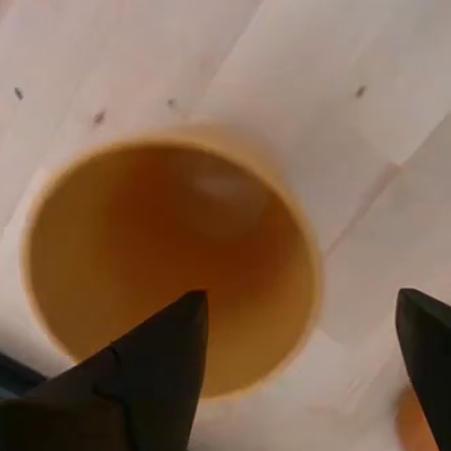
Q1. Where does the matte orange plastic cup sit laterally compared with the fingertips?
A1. I'd say 6 cm left.

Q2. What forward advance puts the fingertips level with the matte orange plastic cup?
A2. Something like 10 cm.

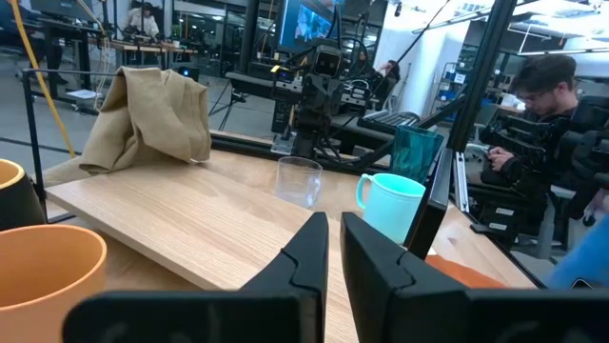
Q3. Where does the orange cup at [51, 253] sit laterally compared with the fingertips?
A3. I'd say 19 cm left.

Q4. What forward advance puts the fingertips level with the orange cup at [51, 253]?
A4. Something like 8 cm.

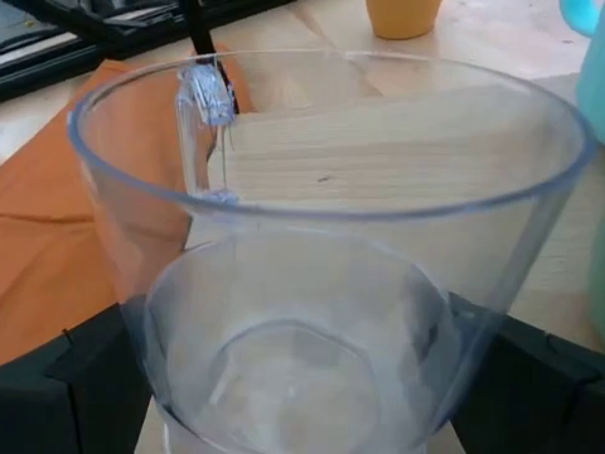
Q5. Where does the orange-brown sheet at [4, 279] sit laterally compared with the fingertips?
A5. I'd say 15 cm left.

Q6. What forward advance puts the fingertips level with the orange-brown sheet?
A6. Something like 12 cm.

